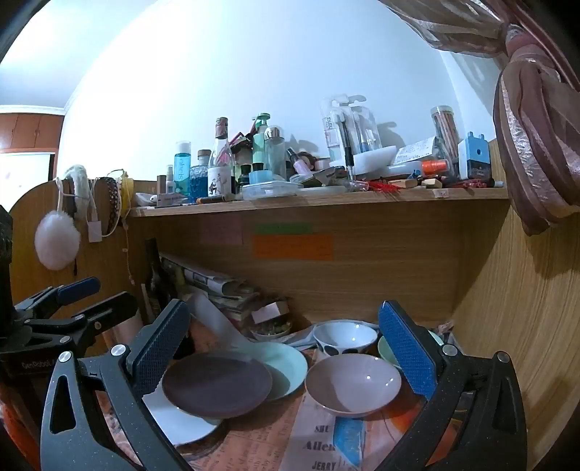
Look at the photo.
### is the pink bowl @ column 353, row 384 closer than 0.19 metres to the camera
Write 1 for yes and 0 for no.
0

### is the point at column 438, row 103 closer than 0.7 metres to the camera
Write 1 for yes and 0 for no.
1

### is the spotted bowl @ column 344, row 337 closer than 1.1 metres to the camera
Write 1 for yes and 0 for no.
1

